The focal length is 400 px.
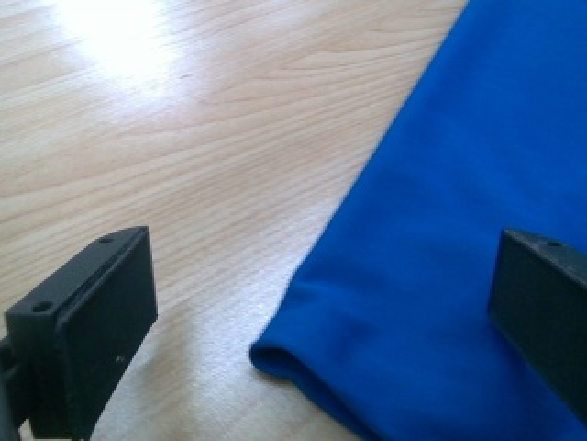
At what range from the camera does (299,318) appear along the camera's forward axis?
9.2 centimetres

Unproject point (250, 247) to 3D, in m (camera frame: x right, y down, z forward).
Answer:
(-0.014, 0.008, 0.126)

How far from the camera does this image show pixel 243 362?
10.7 centimetres

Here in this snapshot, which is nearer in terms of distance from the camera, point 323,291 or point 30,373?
point 30,373

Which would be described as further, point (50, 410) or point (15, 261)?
point (15, 261)

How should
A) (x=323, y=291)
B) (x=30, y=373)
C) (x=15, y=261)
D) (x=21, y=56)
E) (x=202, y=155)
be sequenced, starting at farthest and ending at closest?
1. (x=21, y=56)
2. (x=202, y=155)
3. (x=15, y=261)
4. (x=323, y=291)
5. (x=30, y=373)

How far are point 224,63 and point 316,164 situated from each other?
0.221ft

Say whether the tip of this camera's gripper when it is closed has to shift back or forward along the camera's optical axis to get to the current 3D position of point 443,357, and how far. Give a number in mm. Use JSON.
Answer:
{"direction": "back", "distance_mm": 21}

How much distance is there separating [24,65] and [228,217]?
120 millimetres

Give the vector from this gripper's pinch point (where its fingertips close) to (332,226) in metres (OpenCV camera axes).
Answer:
(0.003, -0.005, 0.000)

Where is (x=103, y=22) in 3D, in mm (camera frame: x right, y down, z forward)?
(-90, -93, 184)

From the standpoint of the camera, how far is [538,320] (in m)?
0.08

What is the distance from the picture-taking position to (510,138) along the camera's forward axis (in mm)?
153

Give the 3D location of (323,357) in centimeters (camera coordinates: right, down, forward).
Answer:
(0.7, 3.0, 8.7)

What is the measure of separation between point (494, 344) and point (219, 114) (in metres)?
0.12

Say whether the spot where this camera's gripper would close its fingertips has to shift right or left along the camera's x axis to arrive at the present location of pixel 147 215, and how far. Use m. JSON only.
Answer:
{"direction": "left", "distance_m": 0.057}

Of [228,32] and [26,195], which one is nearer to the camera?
[26,195]

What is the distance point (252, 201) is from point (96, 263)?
68 millimetres

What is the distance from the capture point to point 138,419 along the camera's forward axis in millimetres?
99

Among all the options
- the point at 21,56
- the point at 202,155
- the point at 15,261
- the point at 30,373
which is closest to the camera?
the point at 30,373

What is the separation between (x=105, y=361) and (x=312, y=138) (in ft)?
0.35

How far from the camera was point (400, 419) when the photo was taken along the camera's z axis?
8.3 cm

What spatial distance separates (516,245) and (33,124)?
0.17 m

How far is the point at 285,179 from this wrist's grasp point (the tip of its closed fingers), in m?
0.04

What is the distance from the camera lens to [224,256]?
124 millimetres

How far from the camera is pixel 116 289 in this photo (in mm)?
75

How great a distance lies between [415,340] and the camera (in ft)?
0.31
